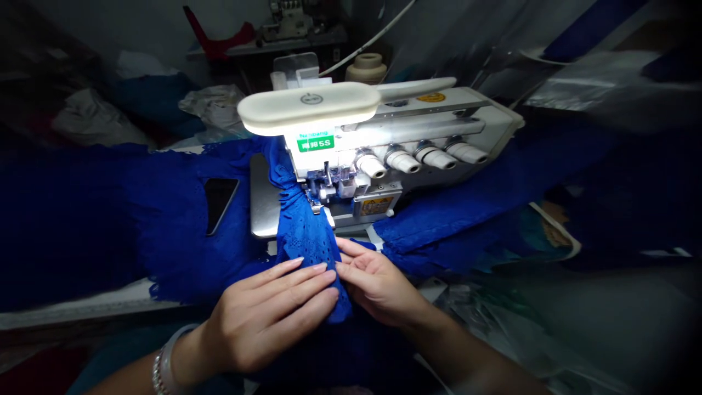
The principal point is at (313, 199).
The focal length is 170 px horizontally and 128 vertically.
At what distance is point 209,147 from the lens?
50.4 cm

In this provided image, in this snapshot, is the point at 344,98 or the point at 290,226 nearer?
the point at 344,98

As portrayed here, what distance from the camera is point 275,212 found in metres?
0.241

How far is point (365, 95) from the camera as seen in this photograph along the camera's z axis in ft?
0.310

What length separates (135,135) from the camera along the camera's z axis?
4.595 ft

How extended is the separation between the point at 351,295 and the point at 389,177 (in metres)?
0.199

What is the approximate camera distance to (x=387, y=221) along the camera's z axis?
29.0 centimetres

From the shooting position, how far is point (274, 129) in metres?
0.089

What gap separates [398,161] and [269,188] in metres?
0.187

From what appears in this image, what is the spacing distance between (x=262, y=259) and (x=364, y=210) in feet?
0.674

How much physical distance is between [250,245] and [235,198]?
133mm

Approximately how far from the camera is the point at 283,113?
88mm

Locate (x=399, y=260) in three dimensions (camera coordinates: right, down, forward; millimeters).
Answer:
(136, 129, 271)

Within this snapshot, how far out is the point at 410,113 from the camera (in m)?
0.156

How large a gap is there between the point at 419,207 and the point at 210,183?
436 mm

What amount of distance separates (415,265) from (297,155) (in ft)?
0.896

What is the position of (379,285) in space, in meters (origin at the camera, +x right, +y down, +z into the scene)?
(0.063, 0.110, 0.164)

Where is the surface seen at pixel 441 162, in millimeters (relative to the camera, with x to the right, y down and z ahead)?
(120, -46, 160)

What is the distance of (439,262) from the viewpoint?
255 millimetres
